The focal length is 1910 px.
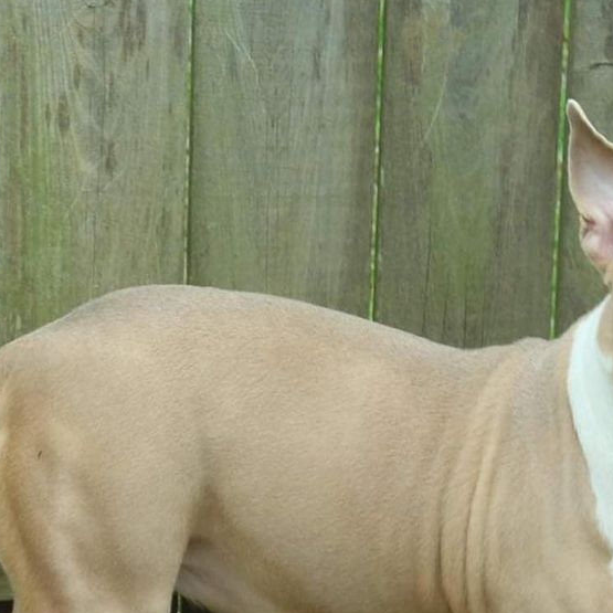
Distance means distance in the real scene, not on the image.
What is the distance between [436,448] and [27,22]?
1370 mm

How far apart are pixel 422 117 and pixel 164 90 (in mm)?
618

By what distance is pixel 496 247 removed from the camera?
15.2ft

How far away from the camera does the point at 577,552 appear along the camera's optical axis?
3.55 m

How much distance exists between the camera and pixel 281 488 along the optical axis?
148 inches

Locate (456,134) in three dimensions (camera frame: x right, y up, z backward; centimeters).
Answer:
(36, 41, -457)

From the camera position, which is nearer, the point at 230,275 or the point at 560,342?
the point at 560,342

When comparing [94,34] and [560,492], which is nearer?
[560,492]

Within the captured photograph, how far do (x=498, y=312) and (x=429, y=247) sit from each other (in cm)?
25

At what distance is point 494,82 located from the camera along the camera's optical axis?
4567 millimetres

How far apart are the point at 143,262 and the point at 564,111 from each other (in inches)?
42.3

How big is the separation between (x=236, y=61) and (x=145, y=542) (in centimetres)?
127

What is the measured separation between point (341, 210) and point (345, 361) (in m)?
0.77

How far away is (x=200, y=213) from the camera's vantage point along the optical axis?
4.46 meters

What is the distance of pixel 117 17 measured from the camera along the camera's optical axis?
4.34 meters

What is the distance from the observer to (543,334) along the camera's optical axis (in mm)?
4734

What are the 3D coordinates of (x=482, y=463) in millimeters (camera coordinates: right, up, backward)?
(343, -306, -3711)

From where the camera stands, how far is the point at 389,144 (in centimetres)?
453

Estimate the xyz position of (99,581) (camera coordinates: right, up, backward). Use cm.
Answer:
(-40, -53, -369)

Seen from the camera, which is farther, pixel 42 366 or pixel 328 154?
pixel 328 154

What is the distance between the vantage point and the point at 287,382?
3.80 meters
